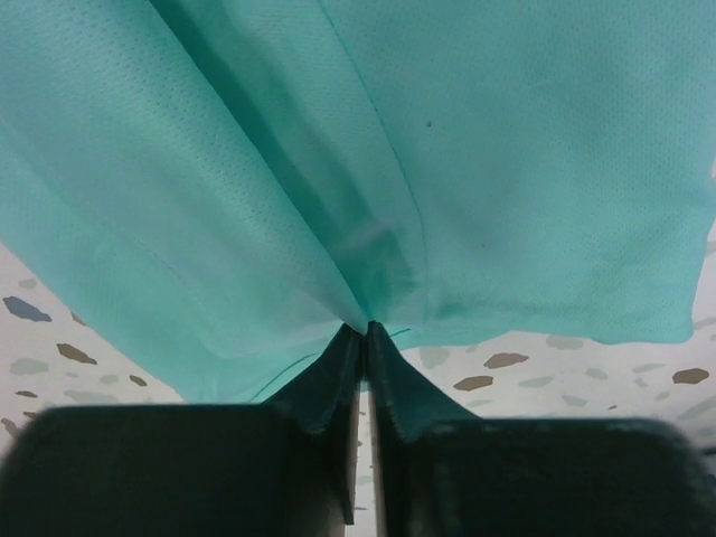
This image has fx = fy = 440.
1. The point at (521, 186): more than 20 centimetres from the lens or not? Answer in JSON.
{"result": false}
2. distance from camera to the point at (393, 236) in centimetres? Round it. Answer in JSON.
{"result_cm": 16}
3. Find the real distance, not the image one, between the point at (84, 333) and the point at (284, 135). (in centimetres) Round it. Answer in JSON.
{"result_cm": 14}
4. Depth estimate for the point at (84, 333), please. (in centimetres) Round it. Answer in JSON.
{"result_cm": 20}
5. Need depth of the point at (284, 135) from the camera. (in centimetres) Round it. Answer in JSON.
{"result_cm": 13}
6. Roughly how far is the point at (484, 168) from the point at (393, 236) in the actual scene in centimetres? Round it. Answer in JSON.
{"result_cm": 4}
